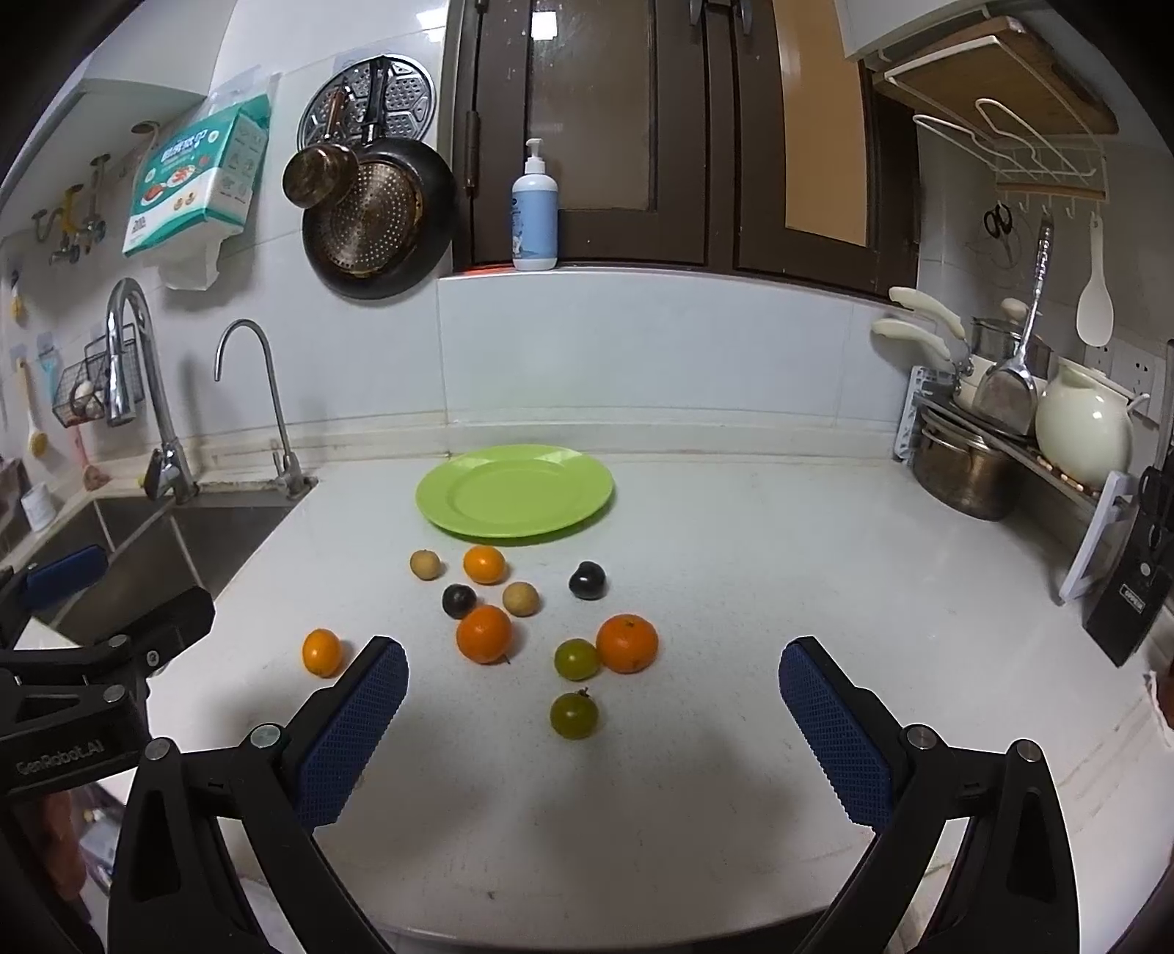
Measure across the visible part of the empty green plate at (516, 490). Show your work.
Actual span ≈ 21.4 cm
Edges: (415, 504), (615, 484)
Span in the image = √((615 − 415)² + (504 − 484)²) = 201 px
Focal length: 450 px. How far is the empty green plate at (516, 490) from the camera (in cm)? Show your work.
Depth = focal length × actual span ÷ span in the image = 450 × 21.4 ÷ 201 = 47.9 cm
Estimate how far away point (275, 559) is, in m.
0.38
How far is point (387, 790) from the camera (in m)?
0.20
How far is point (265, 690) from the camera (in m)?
0.24
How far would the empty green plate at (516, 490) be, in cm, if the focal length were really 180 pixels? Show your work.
Depth = focal length × actual span ÷ span in the image = 180 × 21.4 ÷ 201 = 19.2 cm
